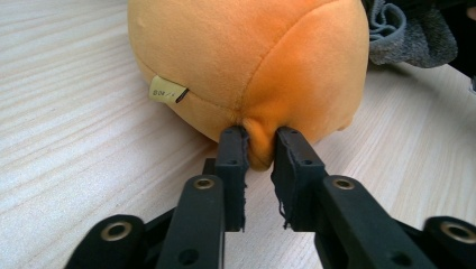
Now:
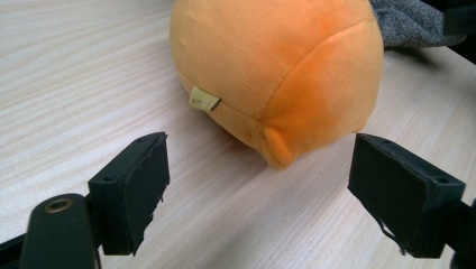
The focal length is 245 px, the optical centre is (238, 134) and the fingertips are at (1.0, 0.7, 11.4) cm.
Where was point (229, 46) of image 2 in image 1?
[195, 21]
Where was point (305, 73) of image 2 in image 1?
[289, 50]
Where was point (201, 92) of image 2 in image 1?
[164, 82]
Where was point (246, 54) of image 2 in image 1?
[216, 29]
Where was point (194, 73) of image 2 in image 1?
[155, 59]
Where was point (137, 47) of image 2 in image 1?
[93, 42]
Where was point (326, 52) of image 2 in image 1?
[311, 26]
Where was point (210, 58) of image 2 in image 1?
[173, 39]
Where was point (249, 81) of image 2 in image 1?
[221, 62]
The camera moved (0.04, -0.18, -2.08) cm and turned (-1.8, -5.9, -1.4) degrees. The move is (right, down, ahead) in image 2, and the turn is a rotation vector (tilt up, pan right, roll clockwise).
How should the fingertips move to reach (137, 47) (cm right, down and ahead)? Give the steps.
In image 1: (93, 42)
Lens distortion: small
Without the rotation = (93, 42) rotated by (1.8, 5.9, 1.4) degrees = (126, 35)
Shift in y = 35 − 47 = -12 px
Pixels from centre = 35 − 134 = -99 px
Depth = (focal length × move down − pixels from centre × move ahead) ÷ shift = (245 × (-0.18) − (-99) × (-2.08)) ÷ (-12) = (-44.1 − 205.92) ÷ (-12) = -250.02 ÷ (-12) = 20.8 cm
Right of the camera = (x − centre x) × depth ÷ focal length = (137 − 238) × 20.8 ÷ 245 = -8.6 cm
Down from the camera = (y − centre y) × depth ÷ focal length = (47 − 134) × 20.8 ÷ 245 = -7.4 cm
From the fingertips = (right, down, depth) − fingertips = (-8.6, -7.4, 20.8) − (1.0, 0.7, 11.4) = (-9.6, -8.1, 9.4) cm
Would closing now pinch that exact spot? no
